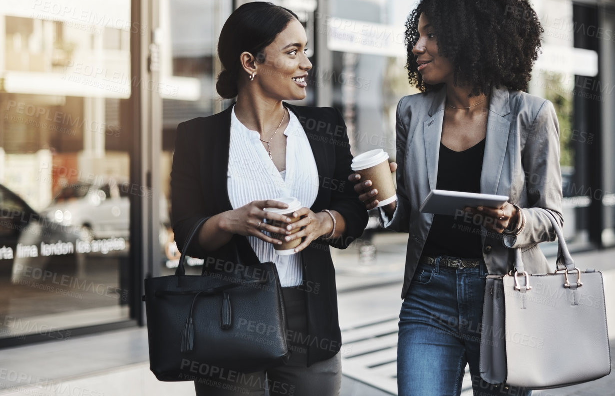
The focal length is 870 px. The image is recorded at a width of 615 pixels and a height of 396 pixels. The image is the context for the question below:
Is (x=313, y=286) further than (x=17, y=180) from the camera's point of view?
No

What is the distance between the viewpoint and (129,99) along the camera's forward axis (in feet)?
21.8

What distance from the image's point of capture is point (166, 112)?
710 centimetres

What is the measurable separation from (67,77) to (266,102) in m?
4.30

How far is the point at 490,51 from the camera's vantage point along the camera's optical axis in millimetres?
2659

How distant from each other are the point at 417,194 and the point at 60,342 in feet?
13.3

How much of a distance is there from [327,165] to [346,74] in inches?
239

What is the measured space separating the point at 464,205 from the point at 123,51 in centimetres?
481

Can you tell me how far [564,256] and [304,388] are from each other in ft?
2.91

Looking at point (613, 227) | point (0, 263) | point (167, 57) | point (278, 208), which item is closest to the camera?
point (278, 208)

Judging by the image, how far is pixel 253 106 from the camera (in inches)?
105

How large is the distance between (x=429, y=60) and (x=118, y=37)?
4.37 meters

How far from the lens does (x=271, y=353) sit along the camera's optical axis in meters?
2.35

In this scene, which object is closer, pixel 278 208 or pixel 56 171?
pixel 278 208

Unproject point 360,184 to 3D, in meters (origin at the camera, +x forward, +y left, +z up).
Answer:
(2.56, -0.16, 0.04)

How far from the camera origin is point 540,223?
258cm

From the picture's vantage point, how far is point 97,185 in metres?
6.60

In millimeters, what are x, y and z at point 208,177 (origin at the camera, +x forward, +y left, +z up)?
(2591, 295, 61)

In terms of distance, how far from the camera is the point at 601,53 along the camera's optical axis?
37.7 feet

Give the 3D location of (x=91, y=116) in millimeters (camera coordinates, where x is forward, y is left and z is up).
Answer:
(6645, 1656, 626)

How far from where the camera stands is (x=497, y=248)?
264 cm

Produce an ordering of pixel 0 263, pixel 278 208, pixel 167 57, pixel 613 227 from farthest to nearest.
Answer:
1. pixel 613 227
2. pixel 167 57
3. pixel 0 263
4. pixel 278 208

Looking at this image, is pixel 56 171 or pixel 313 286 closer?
pixel 313 286
